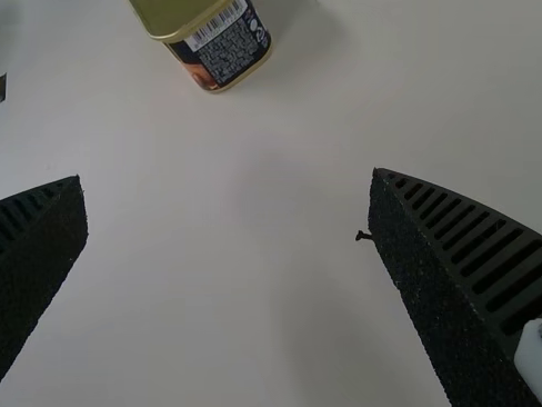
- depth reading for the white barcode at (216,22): 0.214 m
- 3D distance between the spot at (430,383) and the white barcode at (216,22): 0.182 m
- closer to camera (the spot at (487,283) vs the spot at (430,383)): The spot at (487,283)
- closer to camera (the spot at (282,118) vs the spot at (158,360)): The spot at (158,360)
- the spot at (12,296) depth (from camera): 0.085 m
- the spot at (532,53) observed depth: 0.180 m
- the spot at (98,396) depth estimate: 0.196 m
